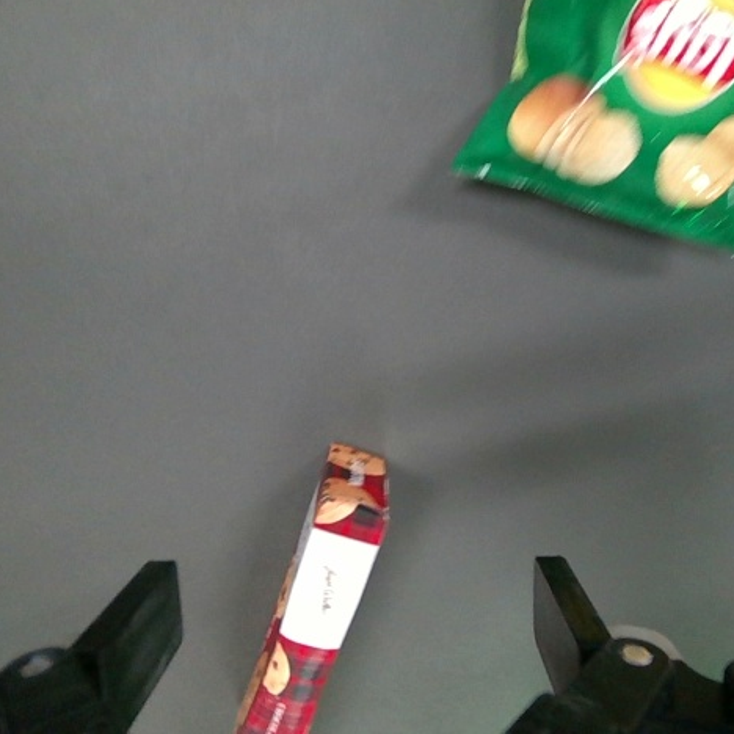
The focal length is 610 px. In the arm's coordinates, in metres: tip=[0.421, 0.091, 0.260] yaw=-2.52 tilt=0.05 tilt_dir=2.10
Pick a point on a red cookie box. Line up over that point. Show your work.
Red cookie box: at (327, 601)
Spot straight below the gripper: (378, 362)
Error right in the image ≈ -0.031 m
Error up in the image ≈ -0.129 m
Image right, in the arm's axes = (cos(yaw), sin(yaw)) = (cos(-2.52), sin(-2.52)) = (-0.813, -0.582)
Image up, in the arm's axes = (-sin(yaw), cos(yaw)) = (0.582, -0.813)
Move = error right · image right + error up · image up = -0.031 · (-0.813, -0.582) + (-0.129) · (0.582, -0.813) = (-0.050, 0.123) m
Goal = tip + move = (0.421, 0.091) + (-0.050, 0.123) = (0.371, 0.214) m
Length of the move = √((-0.050)² + 0.123²) = 0.133 m
Lined up before the move (within 0.02 m)? 0.133 ≥ 0.02, so no
